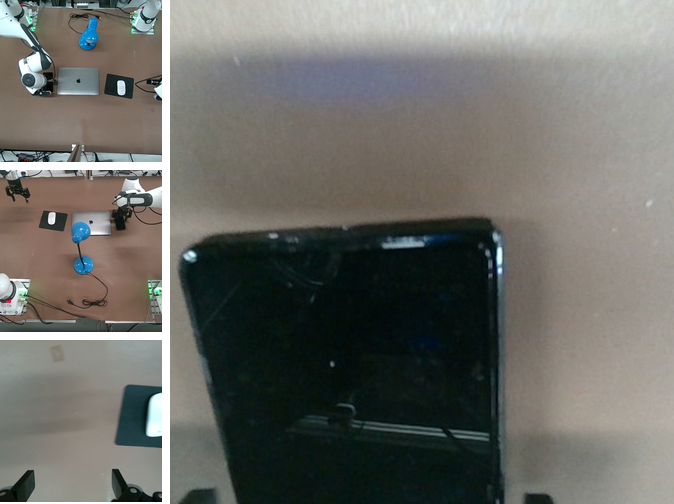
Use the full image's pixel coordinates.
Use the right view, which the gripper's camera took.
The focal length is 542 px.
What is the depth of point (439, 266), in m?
0.112
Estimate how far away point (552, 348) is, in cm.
13.3
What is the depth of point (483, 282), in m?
0.113
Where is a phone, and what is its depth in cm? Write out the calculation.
Location: (355, 378)
Endpoints: (219, 432), (503, 430)
Size in the image = √((503 − 219)² + (432 − 430)²) = 284 px
Real size ≈ 6.9 cm
Distance = focal length × real size ÷ size in the image = 542 × 6.9 ÷ 284 = 13.2 cm
